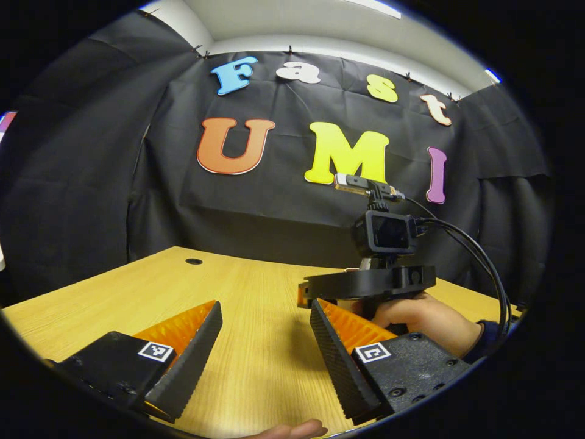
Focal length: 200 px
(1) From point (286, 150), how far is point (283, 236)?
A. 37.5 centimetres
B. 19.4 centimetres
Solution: A
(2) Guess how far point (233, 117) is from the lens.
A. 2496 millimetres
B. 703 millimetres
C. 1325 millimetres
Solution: B
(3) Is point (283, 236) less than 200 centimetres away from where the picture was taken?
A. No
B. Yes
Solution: B
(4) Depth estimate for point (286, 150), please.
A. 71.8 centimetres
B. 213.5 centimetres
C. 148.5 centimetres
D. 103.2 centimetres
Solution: A
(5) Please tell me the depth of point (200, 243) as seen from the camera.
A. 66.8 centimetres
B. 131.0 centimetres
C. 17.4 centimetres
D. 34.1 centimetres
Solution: A
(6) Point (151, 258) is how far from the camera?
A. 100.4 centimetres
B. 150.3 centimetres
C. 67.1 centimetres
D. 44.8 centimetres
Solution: D
